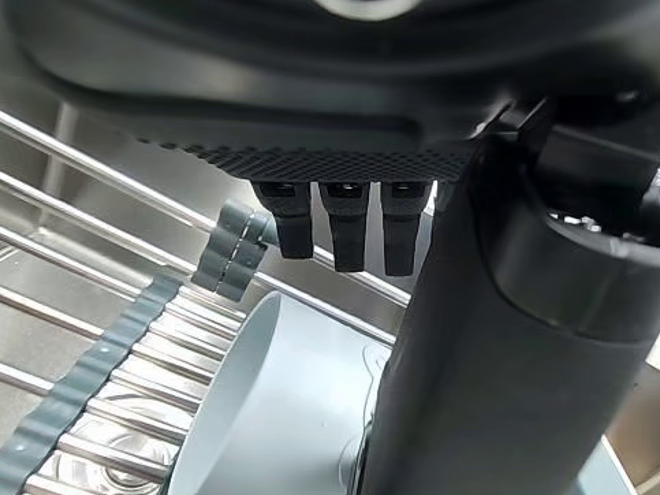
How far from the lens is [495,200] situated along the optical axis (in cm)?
5.9

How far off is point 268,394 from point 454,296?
8.9 centimetres

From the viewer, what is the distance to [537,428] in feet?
0.22

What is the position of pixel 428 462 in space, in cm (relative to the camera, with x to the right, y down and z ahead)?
(1.9, 4.2, 7.9)

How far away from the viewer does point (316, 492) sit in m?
0.13

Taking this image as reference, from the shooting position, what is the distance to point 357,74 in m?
0.06

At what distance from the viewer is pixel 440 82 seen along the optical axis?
5.4 centimetres

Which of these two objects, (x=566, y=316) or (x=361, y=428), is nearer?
(x=566, y=316)

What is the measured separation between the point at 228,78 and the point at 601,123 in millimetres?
51

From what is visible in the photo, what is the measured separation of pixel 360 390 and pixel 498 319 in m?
0.09

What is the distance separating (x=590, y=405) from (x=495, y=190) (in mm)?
39

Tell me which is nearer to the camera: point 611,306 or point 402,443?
point 611,306

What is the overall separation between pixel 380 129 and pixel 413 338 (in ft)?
0.13

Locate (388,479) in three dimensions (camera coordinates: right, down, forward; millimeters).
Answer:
(13, 49, 87)

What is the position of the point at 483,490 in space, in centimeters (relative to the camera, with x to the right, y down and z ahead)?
(2.9, 4.7, 7.6)

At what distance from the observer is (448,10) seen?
0.05 m

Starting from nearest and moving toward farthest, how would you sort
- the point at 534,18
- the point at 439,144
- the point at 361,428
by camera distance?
the point at 534,18
the point at 439,144
the point at 361,428

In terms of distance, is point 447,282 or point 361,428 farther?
point 361,428

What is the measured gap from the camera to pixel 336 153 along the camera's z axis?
83 millimetres

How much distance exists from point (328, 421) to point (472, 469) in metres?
0.06

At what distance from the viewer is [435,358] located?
2.81 inches

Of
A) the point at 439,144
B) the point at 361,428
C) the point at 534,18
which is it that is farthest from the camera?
the point at 361,428

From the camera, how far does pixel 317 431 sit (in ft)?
0.43
